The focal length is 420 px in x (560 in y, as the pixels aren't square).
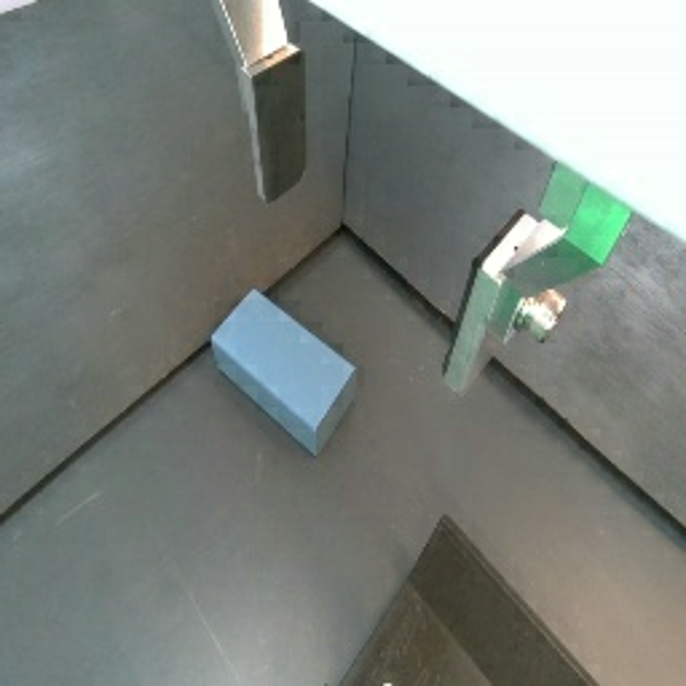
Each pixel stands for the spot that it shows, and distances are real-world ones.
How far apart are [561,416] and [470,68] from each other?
1.001ft

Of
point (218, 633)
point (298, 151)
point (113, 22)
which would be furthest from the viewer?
point (113, 22)

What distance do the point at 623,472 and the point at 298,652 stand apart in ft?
0.806

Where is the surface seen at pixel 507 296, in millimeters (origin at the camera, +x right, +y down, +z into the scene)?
(47, -10, 113)

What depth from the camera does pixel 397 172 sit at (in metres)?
0.382

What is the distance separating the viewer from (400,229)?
379mm

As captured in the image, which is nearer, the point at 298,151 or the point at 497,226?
the point at 298,151

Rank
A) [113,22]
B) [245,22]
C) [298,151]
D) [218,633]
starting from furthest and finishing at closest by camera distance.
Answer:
[113,22] > [218,633] > [298,151] > [245,22]

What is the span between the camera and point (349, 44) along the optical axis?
1.313 feet

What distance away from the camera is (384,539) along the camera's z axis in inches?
10.95

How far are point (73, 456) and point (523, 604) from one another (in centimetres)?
30.5

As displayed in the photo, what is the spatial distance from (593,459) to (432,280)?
0.160 meters

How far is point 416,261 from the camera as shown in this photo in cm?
37.1

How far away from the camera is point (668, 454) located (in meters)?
0.279

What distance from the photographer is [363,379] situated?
33.7 cm

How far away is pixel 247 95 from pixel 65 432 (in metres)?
0.239

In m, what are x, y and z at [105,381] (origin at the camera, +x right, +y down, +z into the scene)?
(-0.167, 0.020, 0.305)

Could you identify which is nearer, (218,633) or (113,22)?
(218,633)

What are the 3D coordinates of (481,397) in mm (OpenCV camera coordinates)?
(115, 31, 330)

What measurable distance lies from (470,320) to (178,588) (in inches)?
9.06

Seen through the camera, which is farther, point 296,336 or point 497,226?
point 497,226

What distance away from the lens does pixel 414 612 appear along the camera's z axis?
0.251 meters

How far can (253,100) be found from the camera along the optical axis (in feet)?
0.502
